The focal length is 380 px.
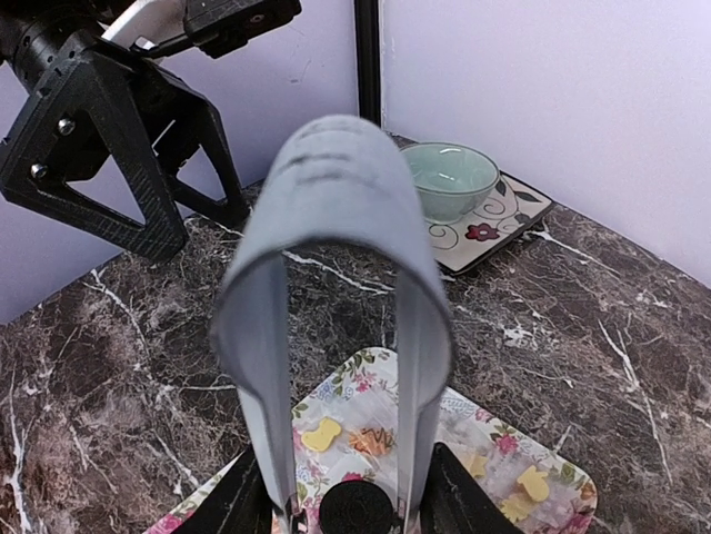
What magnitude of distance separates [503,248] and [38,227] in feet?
1.830

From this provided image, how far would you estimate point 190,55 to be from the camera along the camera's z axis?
412mm

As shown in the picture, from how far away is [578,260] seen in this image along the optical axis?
374mm

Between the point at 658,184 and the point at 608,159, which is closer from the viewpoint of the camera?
the point at 658,184

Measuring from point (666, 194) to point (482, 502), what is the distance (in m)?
0.493

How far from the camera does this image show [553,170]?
0.471m

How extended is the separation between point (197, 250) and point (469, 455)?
1.151 feet

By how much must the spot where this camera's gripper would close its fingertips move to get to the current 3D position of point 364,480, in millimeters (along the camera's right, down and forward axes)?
(13, 87, 131)

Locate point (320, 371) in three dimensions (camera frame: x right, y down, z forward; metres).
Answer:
(-0.020, 0.082, 0.297)

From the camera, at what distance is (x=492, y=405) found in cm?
26.2

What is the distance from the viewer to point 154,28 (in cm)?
14.4

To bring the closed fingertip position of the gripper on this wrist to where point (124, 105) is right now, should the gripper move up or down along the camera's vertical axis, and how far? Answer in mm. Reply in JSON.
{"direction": "up", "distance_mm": 109}

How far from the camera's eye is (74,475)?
0.719 ft

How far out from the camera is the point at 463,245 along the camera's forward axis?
0.383m

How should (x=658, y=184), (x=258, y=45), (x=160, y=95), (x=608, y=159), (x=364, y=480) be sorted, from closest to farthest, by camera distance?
(x=160, y=95) < (x=364, y=480) < (x=658, y=184) < (x=608, y=159) < (x=258, y=45)

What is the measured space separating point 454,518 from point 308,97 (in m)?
0.612

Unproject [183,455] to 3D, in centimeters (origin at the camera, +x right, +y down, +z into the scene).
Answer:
(-12.0, 13.8, 24.2)

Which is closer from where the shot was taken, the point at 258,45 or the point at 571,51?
the point at 571,51

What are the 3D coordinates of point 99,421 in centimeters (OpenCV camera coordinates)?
(-20.8, 12.9, 25.8)

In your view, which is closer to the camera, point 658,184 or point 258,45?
point 658,184

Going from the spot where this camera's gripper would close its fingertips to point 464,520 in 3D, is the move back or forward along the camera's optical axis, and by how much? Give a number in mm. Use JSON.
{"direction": "back", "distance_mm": 35}

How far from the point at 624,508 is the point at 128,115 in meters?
0.363

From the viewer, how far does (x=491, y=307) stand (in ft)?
1.097

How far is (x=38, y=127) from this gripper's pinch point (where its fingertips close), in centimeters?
15.2

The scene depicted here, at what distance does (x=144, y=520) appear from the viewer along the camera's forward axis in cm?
20.2

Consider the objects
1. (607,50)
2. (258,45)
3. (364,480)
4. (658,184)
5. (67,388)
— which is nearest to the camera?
(364,480)

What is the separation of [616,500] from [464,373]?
0.161 metres
